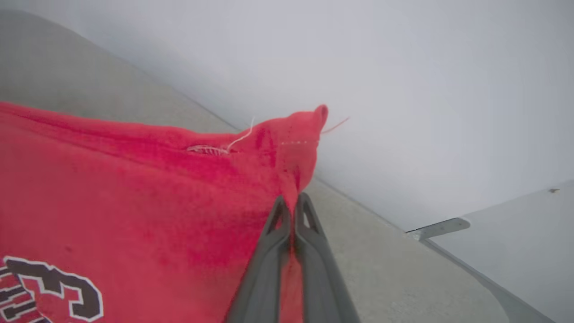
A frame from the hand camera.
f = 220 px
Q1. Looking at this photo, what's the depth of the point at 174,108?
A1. 35.9 cm from the camera.

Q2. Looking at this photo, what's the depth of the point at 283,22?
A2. 28.7 cm from the camera.

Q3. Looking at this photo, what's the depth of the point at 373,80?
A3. 30.4 cm from the camera.

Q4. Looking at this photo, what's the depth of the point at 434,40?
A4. 24.1 cm from the camera.

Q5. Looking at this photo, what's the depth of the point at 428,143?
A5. 35.3 cm from the camera.

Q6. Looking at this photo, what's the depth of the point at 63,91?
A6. 30.2 cm from the camera.

